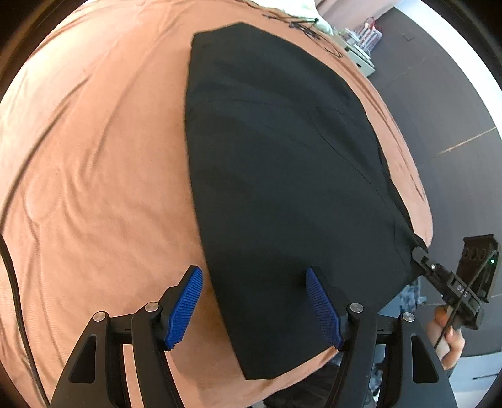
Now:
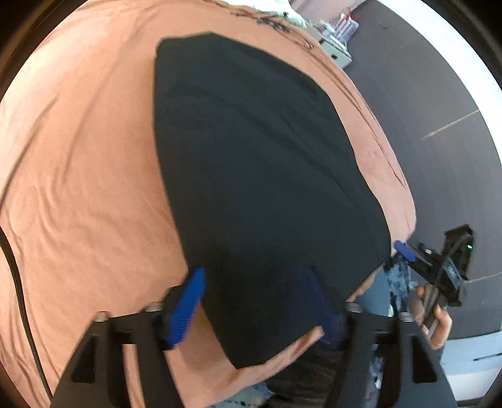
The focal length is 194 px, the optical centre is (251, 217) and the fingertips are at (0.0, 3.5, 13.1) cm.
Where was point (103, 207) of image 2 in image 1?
[142, 199]
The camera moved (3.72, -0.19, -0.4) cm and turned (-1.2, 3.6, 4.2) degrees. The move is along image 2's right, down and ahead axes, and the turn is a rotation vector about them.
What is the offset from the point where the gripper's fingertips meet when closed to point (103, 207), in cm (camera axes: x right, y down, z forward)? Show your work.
Same point in image 1: (142, 199)
Lens distortion: too large to triangulate
Estimated depth ≈ 14.2 cm
Right of the camera ≈ -13.8 cm
Down from the camera ≈ -0.9 cm
From the fingertips = (right, down, depth) − fingertips = (-13.8, -0.9, 14.2) − (0.0, 3.5, 13.1) = (-13.8, -4.4, 1.1) cm
Between the fingers? no
